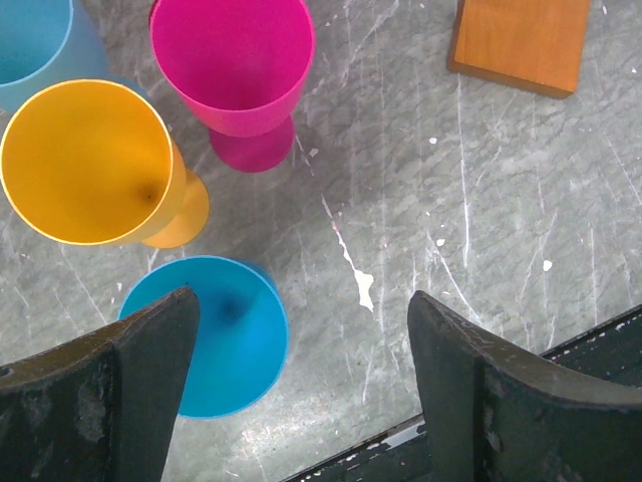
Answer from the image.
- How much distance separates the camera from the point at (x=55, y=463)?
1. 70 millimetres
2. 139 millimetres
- 1. 70 millimetres
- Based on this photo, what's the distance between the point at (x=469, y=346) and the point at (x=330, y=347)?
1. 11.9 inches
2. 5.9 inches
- 1. 11.9 inches
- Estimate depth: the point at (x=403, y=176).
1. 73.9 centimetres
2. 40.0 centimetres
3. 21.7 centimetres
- 2. 40.0 centimetres
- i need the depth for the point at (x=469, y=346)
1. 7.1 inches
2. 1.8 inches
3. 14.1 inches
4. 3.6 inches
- 4. 3.6 inches
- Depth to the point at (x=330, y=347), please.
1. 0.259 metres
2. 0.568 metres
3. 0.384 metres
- 3. 0.384 metres
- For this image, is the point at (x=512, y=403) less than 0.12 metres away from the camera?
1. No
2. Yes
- 2. Yes
